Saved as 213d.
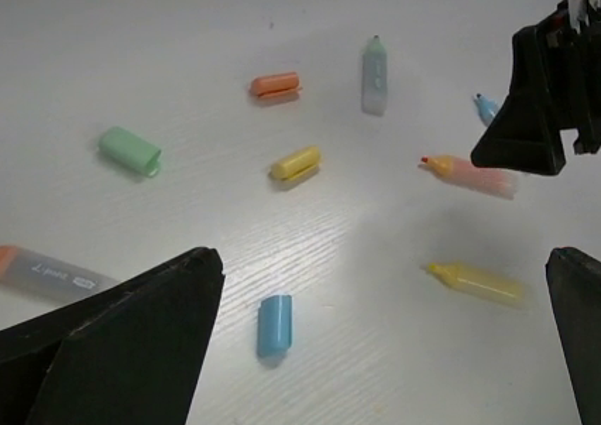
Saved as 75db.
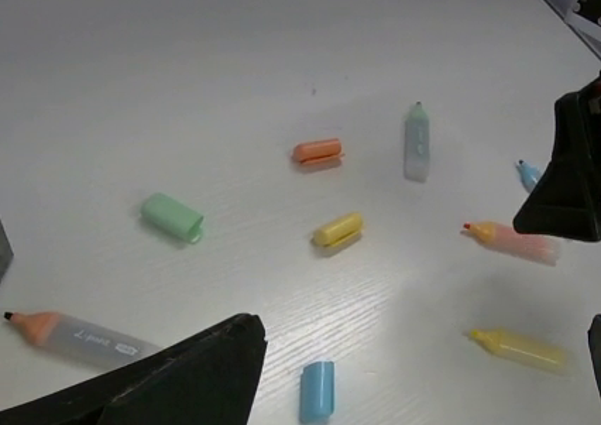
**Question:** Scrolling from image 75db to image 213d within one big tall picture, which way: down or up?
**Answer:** Down.

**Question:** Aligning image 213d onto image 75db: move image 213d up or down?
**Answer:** Down.

